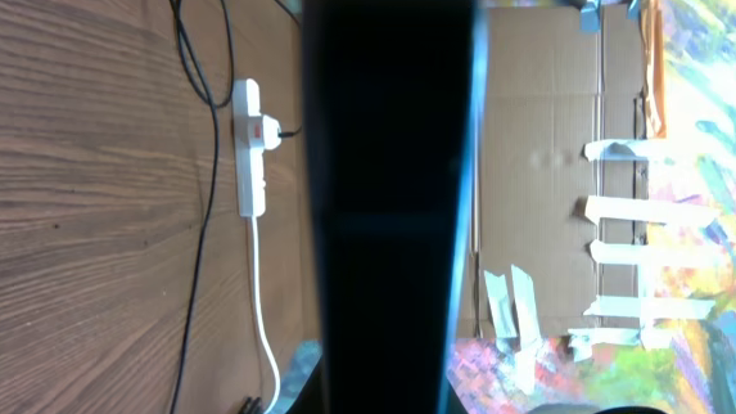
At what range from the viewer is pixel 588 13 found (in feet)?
3.185

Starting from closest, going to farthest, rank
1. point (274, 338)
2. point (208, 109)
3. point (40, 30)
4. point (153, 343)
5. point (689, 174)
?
1. point (40, 30)
2. point (153, 343)
3. point (208, 109)
4. point (274, 338)
5. point (689, 174)

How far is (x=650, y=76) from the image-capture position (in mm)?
979

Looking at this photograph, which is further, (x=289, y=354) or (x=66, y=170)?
(x=289, y=354)

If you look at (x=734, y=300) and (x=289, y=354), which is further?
(x=734, y=300)

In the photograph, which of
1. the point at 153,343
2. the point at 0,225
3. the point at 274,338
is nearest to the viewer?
the point at 0,225

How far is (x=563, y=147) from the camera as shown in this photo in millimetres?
1013

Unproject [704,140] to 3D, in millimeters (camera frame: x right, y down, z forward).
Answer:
(839, -165, 992)

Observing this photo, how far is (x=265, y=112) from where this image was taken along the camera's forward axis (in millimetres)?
776

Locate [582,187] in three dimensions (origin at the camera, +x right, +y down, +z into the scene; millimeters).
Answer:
(539, -50, 1021)

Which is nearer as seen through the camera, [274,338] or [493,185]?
[274,338]

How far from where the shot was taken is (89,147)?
32.5cm

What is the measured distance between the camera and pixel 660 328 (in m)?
1.051

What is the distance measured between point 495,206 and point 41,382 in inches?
36.70

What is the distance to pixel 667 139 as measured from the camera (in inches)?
39.17

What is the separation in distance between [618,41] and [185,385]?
3.698ft

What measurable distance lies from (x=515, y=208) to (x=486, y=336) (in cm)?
33.6

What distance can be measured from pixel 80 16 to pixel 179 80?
14.5 cm

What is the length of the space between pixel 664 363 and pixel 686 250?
1.000 feet

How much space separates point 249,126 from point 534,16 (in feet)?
2.506

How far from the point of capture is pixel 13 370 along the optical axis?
0.260 metres

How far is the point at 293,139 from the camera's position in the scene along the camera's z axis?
38.85 inches

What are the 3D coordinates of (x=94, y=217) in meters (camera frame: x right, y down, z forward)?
(-0.211, 0.008, 0.329)
